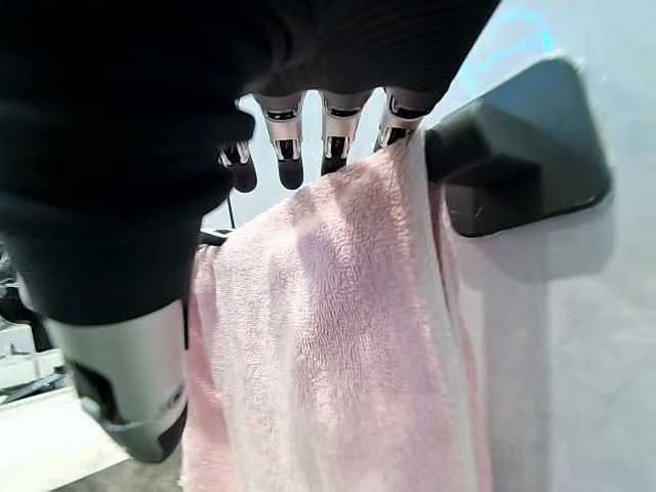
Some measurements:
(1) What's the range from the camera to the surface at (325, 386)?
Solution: Around 148 mm
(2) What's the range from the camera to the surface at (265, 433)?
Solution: Around 189 mm
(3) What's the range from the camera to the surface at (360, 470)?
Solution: Around 150 mm
